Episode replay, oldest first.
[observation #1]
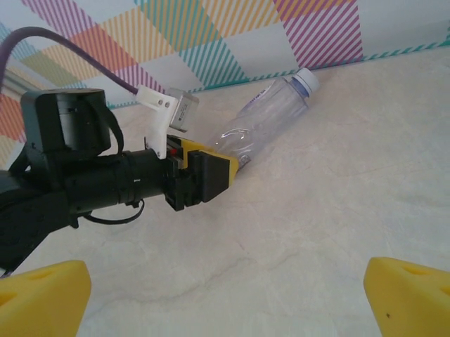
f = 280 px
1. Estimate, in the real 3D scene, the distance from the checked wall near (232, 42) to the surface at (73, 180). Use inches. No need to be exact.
11
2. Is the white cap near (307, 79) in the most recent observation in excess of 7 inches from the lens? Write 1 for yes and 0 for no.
1
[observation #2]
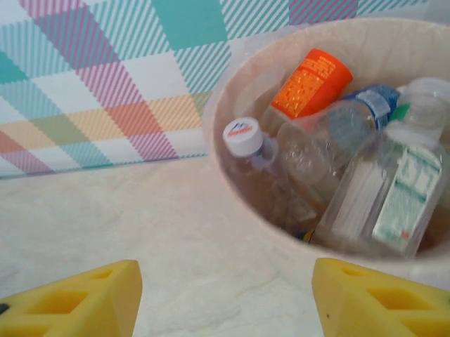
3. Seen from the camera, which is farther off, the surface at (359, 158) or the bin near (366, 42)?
bin near (366, 42)
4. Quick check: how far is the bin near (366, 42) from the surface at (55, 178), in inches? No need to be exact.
28
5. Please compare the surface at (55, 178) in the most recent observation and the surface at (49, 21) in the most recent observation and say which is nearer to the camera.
surface at (49, 21) in the most recent observation
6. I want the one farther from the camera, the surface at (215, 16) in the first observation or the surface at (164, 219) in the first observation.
surface at (164, 219) in the first observation
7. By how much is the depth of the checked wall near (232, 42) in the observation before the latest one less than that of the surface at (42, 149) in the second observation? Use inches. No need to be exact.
10
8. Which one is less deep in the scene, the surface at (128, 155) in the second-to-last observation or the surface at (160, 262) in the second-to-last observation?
surface at (128, 155) in the second-to-last observation
